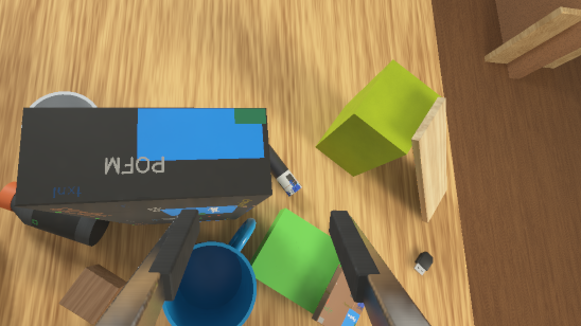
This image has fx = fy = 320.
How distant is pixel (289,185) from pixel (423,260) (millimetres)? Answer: 206mm
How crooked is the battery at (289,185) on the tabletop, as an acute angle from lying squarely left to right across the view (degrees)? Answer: 51 deg
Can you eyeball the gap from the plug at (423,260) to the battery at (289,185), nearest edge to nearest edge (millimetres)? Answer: 183mm
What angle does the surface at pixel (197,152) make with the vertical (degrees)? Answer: 90 deg
